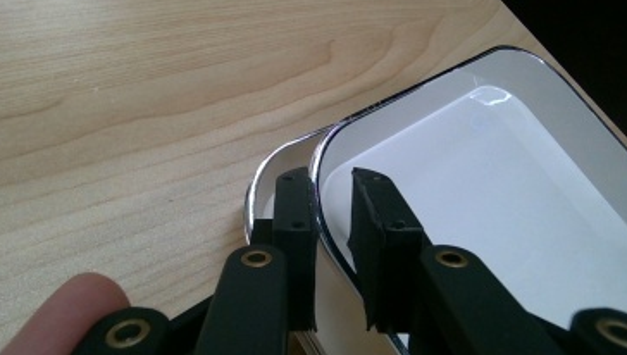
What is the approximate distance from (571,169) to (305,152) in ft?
0.478

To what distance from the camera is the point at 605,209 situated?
19.6 cm

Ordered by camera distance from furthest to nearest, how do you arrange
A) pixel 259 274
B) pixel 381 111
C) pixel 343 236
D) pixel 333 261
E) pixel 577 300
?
pixel 577 300 → pixel 381 111 → pixel 343 236 → pixel 333 261 → pixel 259 274

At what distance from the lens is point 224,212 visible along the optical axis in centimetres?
13.6

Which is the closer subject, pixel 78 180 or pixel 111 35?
pixel 78 180

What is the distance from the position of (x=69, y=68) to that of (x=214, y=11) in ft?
0.245

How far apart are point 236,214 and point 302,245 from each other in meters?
0.067

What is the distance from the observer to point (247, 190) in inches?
5.61

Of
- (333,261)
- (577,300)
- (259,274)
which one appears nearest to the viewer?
(259,274)

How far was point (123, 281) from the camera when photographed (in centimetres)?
11.2

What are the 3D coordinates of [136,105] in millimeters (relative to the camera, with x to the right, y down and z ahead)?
(-69, -28, 142)

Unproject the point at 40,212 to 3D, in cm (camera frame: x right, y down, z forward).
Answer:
(-8.5, 1.1, 11.2)

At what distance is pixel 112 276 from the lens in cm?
11.2

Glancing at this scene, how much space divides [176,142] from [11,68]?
0.063 metres

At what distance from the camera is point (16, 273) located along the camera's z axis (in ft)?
0.336

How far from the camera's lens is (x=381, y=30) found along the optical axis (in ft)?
0.763

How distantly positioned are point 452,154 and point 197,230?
0.365 ft

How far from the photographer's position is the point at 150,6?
0.168 meters

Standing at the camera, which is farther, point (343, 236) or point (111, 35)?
point (111, 35)

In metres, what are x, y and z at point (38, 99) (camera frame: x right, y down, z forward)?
(-0.098, -0.028, 0.128)

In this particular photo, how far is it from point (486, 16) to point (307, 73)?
0.192 m

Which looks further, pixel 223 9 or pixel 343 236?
pixel 223 9

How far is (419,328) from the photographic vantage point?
2.73 inches
